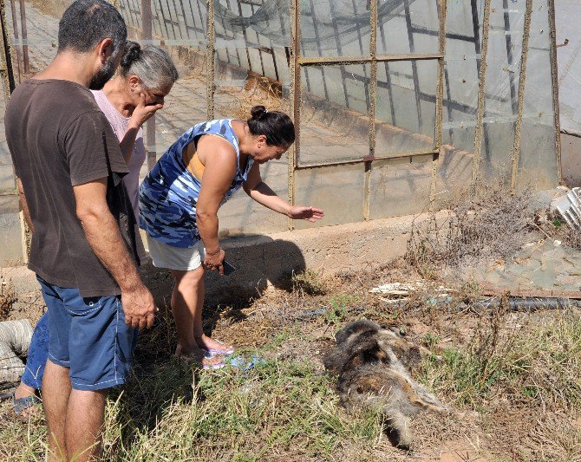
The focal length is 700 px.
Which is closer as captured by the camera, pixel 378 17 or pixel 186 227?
pixel 186 227

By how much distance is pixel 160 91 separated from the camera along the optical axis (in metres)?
3.83

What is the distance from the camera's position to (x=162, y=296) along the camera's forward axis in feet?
17.0

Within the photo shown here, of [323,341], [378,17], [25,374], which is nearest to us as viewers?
[25,374]

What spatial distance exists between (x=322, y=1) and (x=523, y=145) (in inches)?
100

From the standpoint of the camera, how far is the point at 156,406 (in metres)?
3.89

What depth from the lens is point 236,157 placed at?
13.1 ft

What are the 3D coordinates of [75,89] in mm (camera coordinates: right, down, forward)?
(-848, -558, 2768)

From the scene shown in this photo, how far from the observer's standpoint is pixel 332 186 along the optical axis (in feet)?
19.2

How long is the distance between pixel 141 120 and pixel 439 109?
124 inches

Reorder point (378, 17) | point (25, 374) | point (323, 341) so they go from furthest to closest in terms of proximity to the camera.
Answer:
point (378, 17)
point (323, 341)
point (25, 374)

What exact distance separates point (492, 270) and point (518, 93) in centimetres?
175

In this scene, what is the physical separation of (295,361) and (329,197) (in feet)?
5.87

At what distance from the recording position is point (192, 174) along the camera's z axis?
4176mm

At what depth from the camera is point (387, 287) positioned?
18.3 ft

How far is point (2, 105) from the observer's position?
15.4ft

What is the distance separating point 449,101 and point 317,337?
267cm

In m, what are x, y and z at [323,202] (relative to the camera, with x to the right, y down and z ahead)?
(0.27, -0.24, 5.85)

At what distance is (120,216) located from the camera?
3010mm

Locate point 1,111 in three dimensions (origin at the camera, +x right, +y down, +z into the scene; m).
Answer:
(-1.94, -0.80, 4.70)

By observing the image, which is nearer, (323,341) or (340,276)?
(323,341)

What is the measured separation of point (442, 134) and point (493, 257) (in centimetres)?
117

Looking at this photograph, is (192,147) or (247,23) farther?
(247,23)
